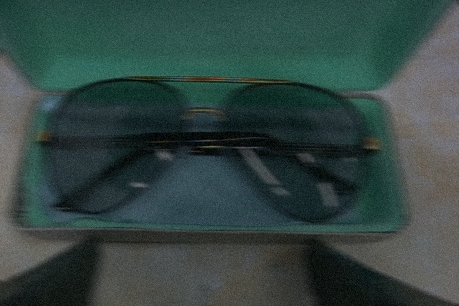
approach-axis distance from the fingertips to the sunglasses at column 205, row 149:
3.9 cm.
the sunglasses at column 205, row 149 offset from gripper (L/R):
0.1 cm to the right.
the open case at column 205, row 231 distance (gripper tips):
0.9 cm.
